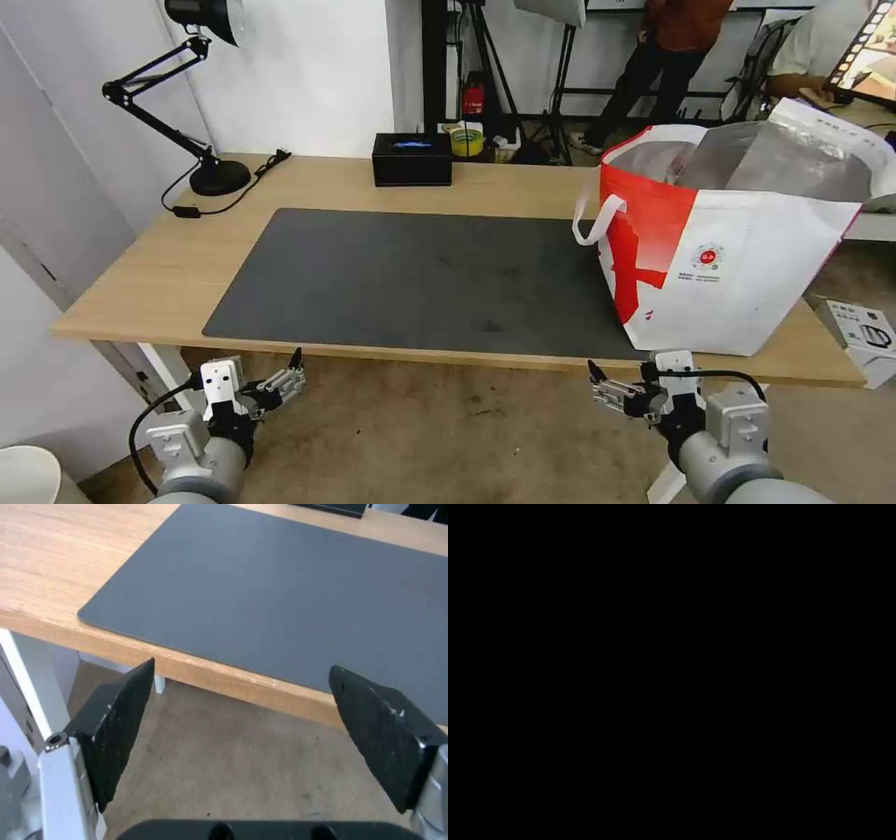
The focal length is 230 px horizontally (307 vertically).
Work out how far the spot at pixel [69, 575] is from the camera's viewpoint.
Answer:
That's 26 cm.
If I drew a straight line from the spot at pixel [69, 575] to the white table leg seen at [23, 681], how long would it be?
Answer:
It's about 16 cm.
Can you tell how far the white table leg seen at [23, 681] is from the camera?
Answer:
Approximately 33 cm.
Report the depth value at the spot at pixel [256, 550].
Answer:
Somewhere near 36 cm.
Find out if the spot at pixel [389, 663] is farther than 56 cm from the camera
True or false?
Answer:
false
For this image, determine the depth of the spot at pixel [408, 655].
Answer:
The camera is 25 cm from the spot at pixel [408, 655].
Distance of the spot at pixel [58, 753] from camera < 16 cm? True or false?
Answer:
true
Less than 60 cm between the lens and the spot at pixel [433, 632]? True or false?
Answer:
true
